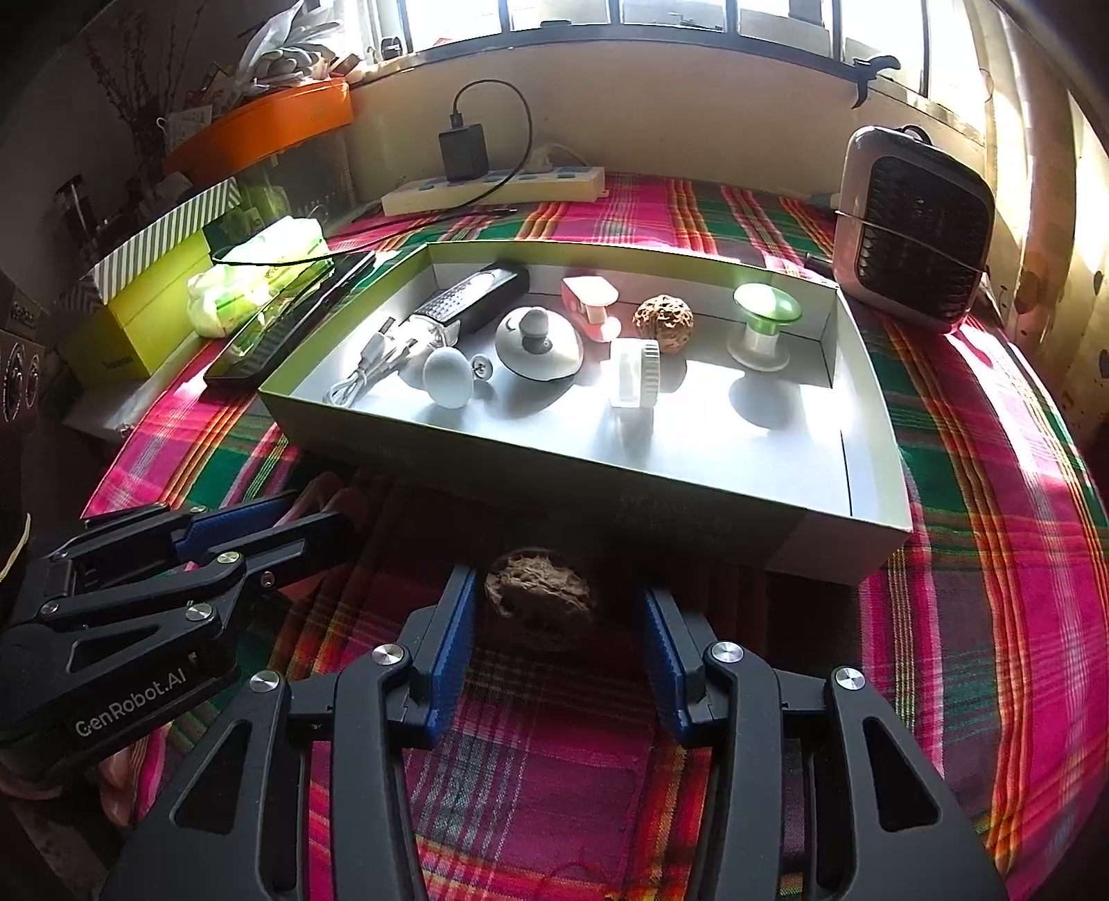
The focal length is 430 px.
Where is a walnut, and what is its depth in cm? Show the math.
Pixel: (540, 605)
Edges: (488, 599), (595, 599)
Size in the image = 595 - 488 = 107 px
Real size ~ 2.7 cm
Depth = focal length * real size / size in the image = 430 * 2.7 / 107 = 10.9 cm
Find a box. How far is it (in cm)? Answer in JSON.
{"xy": [764, 470], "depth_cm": 14.6}
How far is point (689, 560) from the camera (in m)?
0.130
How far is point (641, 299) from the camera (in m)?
0.219
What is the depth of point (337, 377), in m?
0.193
